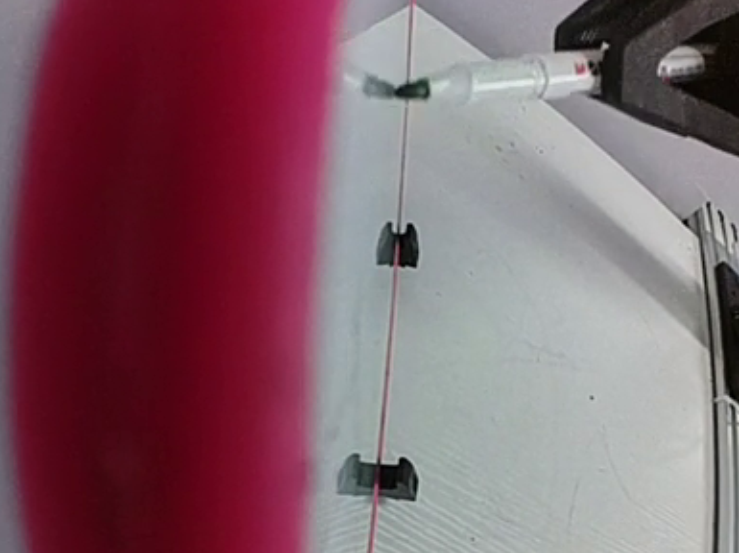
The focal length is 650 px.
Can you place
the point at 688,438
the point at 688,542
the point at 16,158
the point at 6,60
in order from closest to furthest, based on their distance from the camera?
the point at 16,158 → the point at 6,60 → the point at 688,542 → the point at 688,438

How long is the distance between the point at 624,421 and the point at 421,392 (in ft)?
0.64

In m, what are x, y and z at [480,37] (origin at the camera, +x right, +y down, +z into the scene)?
(0.127, -0.270, 0.700)

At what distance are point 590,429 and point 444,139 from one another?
266 millimetres

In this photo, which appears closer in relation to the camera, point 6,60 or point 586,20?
point 586,20

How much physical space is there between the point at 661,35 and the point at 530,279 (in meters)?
0.38

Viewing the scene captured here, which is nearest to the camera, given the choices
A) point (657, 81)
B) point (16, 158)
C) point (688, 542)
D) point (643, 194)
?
point (657, 81)

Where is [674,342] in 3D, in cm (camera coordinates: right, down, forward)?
(29.2, 5.9, 57.7)

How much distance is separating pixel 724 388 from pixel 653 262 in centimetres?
14.9

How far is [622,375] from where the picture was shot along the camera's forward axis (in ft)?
1.64

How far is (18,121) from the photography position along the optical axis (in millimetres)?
343

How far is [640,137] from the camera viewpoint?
716 mm

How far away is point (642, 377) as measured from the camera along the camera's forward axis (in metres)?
0.52

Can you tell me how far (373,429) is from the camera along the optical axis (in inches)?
13.90

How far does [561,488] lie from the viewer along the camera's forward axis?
1.313 ft

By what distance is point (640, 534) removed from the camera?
1.362 feet

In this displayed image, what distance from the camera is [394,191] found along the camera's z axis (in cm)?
47.4

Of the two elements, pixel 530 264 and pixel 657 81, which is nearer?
pixel 657 81

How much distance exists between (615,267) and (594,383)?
153 millimetres

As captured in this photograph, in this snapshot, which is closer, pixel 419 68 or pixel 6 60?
pixel 6 60

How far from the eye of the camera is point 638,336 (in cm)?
54.5

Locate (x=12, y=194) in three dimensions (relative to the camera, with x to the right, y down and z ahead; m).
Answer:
(-0.192, -0.047, 0.316)

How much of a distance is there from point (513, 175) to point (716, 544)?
364mm
